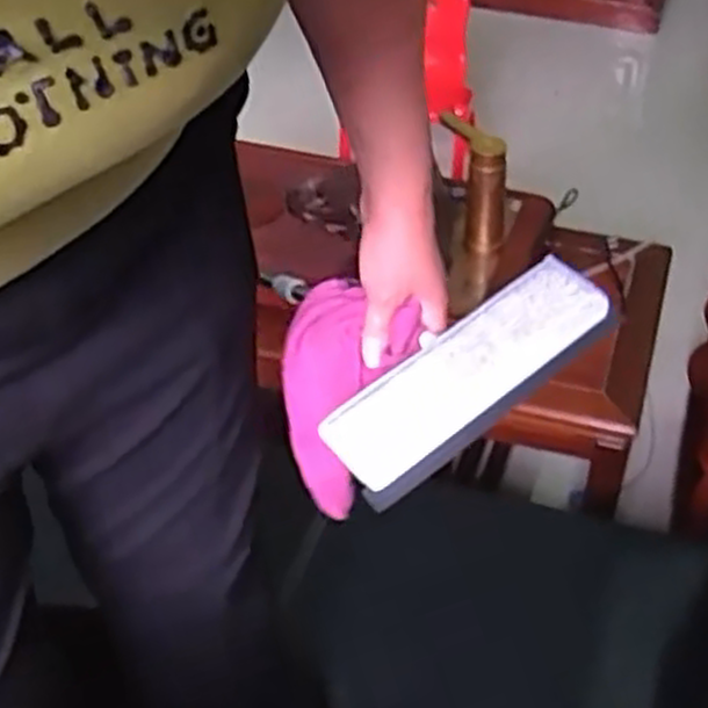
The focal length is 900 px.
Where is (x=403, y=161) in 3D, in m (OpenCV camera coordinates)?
(0.032, -0.117, 0.554)

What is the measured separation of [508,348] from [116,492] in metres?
0.288

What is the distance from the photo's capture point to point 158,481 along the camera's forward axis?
64.1cm

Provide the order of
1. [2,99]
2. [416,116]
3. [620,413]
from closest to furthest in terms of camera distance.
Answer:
[2,99]
[416,116]
[620,413]

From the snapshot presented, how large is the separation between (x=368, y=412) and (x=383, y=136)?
6.61 inches

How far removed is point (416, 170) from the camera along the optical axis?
0.558 metres

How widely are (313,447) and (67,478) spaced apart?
0.204 m

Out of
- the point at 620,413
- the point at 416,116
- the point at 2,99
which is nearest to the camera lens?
the point at 2,99

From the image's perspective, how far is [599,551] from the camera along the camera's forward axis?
1.317 meters

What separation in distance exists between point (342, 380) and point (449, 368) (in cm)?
18.5

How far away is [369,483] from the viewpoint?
1.788 ft

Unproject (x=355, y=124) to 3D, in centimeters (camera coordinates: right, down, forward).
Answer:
(0.3, -13.7, 55.0)

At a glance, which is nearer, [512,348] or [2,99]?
[2,99]

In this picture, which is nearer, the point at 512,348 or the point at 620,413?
the point at 512,348

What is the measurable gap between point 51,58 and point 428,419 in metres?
0.364

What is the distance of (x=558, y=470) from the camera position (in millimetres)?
1710

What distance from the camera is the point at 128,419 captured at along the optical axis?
22.87 inches

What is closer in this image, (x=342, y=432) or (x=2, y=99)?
(x=2, y=99)

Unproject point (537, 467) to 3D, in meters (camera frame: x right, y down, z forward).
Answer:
(0.367, 0.224, 1.741)

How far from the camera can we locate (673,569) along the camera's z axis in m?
1.193

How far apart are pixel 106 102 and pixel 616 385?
1.235 meters

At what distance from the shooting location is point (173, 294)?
0.525 meters

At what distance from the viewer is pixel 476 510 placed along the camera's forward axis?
1.470m
